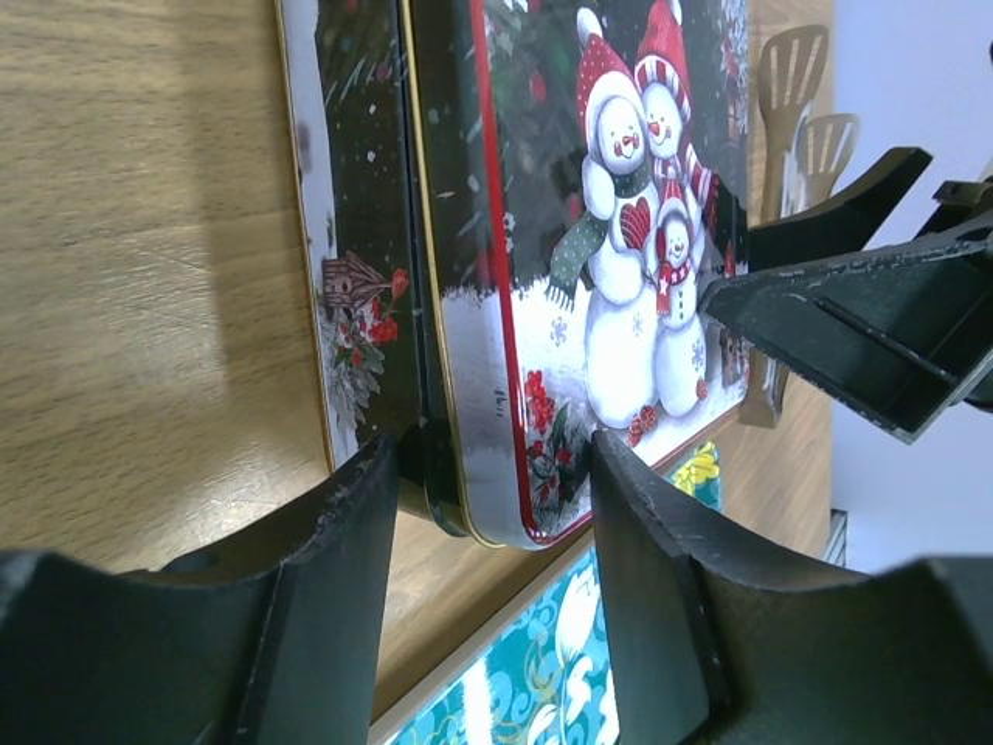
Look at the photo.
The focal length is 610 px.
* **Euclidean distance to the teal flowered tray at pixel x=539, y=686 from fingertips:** 0.155 metres
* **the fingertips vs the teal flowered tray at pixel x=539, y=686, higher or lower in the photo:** higher
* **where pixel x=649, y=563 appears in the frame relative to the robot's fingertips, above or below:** below
